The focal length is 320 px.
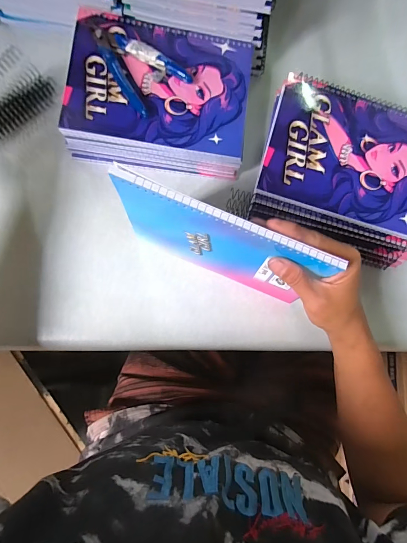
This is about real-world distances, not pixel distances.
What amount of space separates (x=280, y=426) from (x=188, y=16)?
52.2 centimetres

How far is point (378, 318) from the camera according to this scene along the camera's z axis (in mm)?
385

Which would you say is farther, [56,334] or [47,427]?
[47,427]

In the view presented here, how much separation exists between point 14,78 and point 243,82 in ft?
0.843

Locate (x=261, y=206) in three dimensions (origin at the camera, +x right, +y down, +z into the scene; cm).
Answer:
(6.7, -6.8, 36.5)

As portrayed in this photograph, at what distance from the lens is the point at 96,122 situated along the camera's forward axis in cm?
38.3

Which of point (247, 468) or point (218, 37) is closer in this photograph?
point (247, 468)

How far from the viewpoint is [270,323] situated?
0.375 meters

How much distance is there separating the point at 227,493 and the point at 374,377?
0.571ft

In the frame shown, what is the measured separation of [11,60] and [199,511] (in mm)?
481

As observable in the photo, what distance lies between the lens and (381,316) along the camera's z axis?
0.384 meters

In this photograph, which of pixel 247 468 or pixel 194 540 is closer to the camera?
pixel 194 540

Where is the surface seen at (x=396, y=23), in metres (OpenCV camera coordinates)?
(0.280, -0.350, 0.492)

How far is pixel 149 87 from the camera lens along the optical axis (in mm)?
394

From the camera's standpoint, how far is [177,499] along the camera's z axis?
0.676 feet

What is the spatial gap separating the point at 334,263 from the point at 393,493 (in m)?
0.238

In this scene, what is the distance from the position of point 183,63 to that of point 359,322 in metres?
0.345

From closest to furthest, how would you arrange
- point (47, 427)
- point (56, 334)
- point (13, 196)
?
point (56, 334), point (13, 196), point (47, 427)

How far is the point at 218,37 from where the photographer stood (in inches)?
16.32

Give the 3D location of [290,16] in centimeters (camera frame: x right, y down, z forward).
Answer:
(12.2, -33.8, 47.8)

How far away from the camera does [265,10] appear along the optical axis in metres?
0.385

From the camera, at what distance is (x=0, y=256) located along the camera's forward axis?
393 millimetres

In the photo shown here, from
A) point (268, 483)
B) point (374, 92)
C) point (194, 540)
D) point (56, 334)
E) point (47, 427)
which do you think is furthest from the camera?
point (47, 427)
